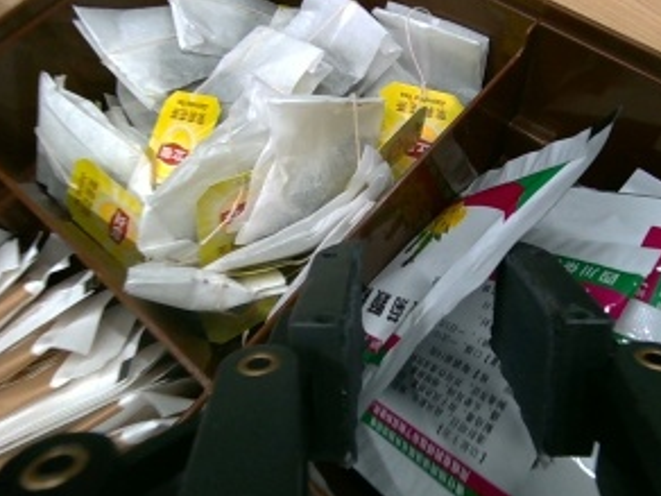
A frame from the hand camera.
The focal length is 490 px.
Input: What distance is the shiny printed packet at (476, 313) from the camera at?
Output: 10.4cm.
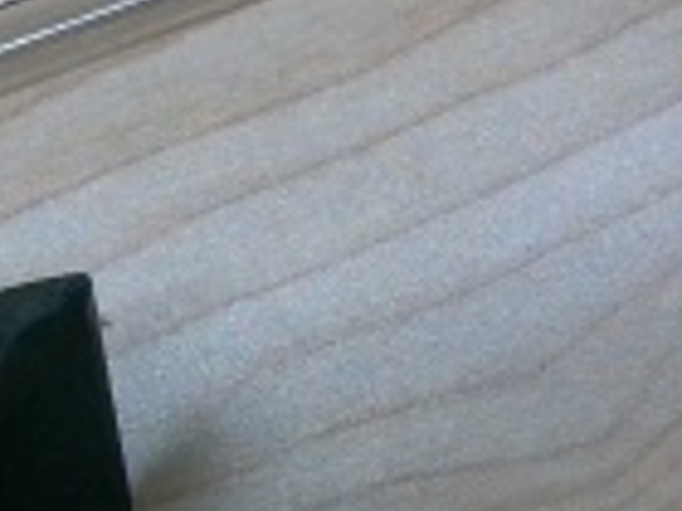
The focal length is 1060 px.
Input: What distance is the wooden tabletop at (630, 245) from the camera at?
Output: 10.2cm.
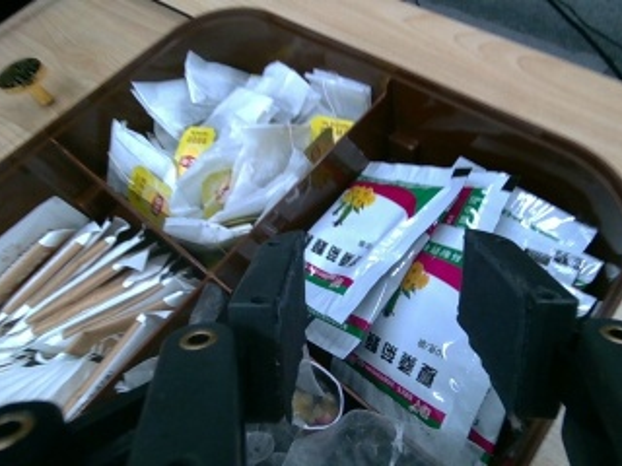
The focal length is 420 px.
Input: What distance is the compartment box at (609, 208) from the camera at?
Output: 15.1cm.
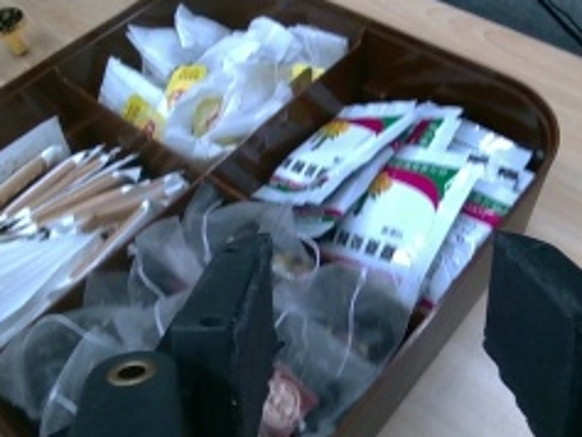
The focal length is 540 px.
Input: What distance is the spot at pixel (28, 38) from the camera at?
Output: 43.0cm.
